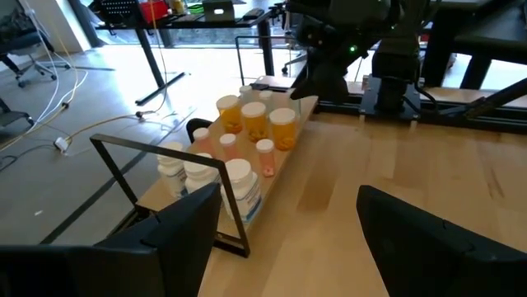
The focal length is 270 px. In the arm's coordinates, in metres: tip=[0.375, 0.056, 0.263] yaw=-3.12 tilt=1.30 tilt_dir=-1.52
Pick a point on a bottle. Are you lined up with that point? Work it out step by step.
Bottle: at (244, 182)
Spot straight below the gripper: below the picture
Gap right in the picture ≈ -0.051 m
Gap up in the picture ≈ 0.172 m
Picture right, in the arm's axes = (cos(yaw), sin(yaw)) = (cos(-3.12), sin(-3.12)) = (-1.000, -0.022)
Picture up, in the arm's axes = (-sin(yaw), cos(yaw)) = (0.022, -1.000)
Move = gap right × picture right + gap up × picture up = -0.051 × (-1.000, -0.022) + 0.172 × (0.022, -1.000) = (0.055, -0.171) m
New position = tip + move = (0.375, 0.056) + (0.055, -0.171) = (0.430, -0.115) m
Distance to move = √(0.055² + (-0.171)²) = 0.180 m
Lined up (within 0.02 m)? 0.180 ≥ 0.02, so no
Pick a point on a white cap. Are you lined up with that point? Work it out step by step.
White cap: at (253, 110)
Spot straight below the gripper: below the picture
Gap right in the picture ≈ -0.047 m
Gap up in the picture ≈ 0.358 m
Picture right, in the arm's axes = (cos(yaw), sin(yaw)) = (cos(-3.12), sin(-3.12)) = (-1.000, -0.022)
Picture up, in the arm's axes = (-sin(yaw), cos(yaw)) = (0.022, -1.000)
Move = gap right × picture right + gap up × picture up = -0.047 × (-1.000, -0.022) + 0.358 × (0.022, -1.000) = (0.055, -0.357) m
New position = tip + move = (0.375, 0.056) + (0.055, -0.357) = (0.430, -0.301) m
Distance to move = √(0.055² + (-0.357)²) = 0.361 m
Lined up (within 0.02 m)? 0.361 ≥ 0.02, so no
